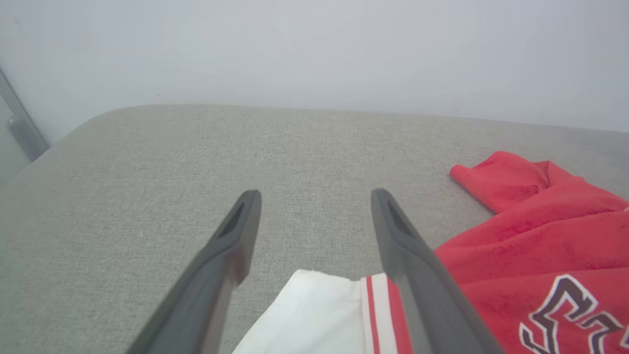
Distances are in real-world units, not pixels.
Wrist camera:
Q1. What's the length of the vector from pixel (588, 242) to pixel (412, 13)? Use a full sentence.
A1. Going straight from pixel (588, 242) to pixel (412, 13) covers 17.8 inches.

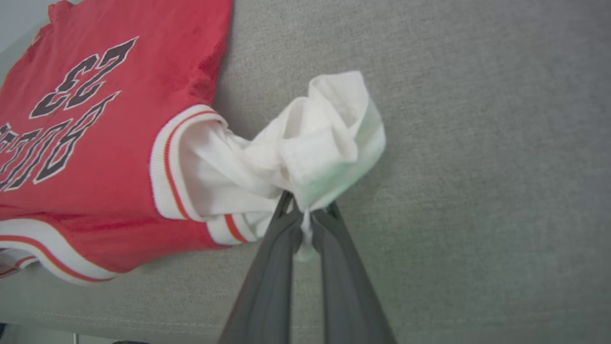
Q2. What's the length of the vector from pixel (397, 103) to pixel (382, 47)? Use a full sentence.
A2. Going straight from pixel (397, 103) to pixel (382, 47) covers 1.6 inches.

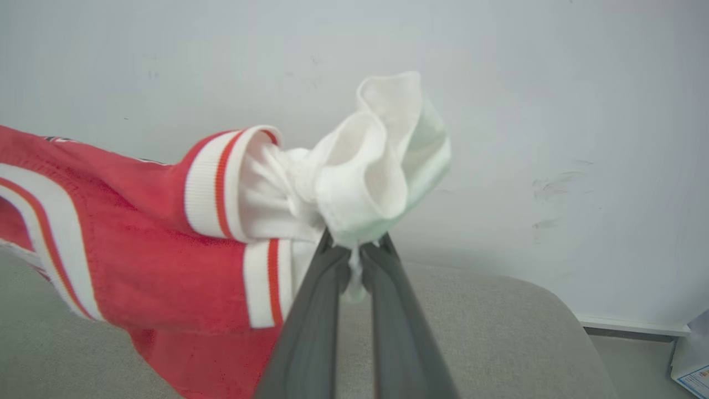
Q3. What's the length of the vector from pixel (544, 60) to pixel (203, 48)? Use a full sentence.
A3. Going straight from pixel (544, 60) to pixel (203, 48) covers 21.0 inches.

